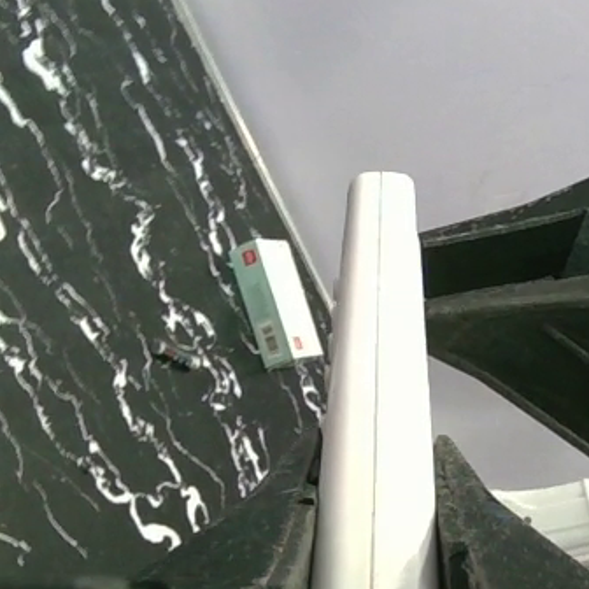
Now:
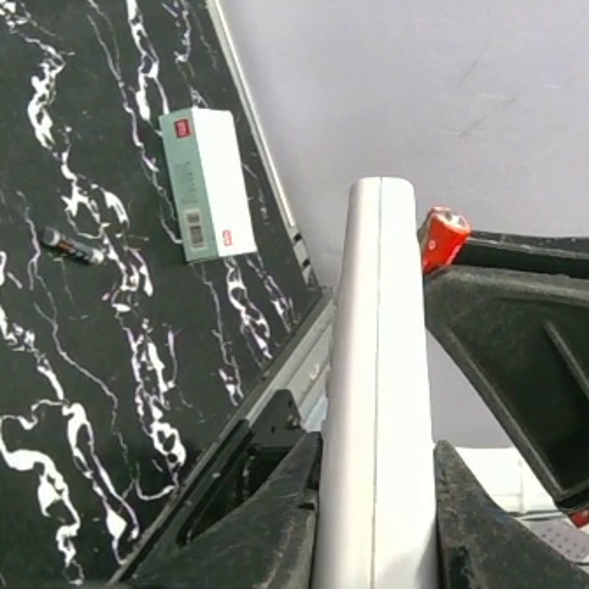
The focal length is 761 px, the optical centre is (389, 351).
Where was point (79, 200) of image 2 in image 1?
[176, 319]
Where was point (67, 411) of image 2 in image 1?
[184, 492]
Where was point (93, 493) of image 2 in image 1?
hidden
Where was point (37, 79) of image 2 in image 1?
[135, 227]
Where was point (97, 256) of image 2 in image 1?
[195, 363]
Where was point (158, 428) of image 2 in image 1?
hidden
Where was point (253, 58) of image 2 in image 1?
[296, 204]
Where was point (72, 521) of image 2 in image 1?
out of view
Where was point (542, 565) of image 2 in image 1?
on the gripper
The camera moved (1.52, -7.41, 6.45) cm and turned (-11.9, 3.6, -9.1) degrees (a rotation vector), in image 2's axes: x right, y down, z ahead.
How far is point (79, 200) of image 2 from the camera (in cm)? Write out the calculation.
In image 1: (176, 319)
Lens distortion: small
Without the rotation = (176, 319) rotated by (11.9, -3.6, 9.1) degrees = (136, 115)
Parallax in y = 115 - 200 = -85 px
Pixels from centre = 115 - 351 = -236 px
Depth = (focal length * move down - pixels from centre * move ahead) / parallax = (761 * (-7.41) - (-236) * 6.45) / (-85) = (-5639.01 - (-1522.2)) / (-85) = -4116.81 / (-85) = 48.4 cm
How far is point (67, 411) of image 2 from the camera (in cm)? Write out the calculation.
In image 1: (184, 492)
Lens distortion: small
Without the rotation = (184, 492) rotated by (11.9, -3.6, 9.1) degrees = (127, 296)
Parallax in y = 296 - 411 = -115 px
Pixels from centre = 296 - 351 = -55 px
Depth = (focal length * move down - pixels from centre * move ahead) / parallax = (761 * (-7.41) - (-55) * 6.45) / (-115) = (-5639.01 - (-354.75)) / (-115) = -5284.26 / (-115) = 46.0 cm
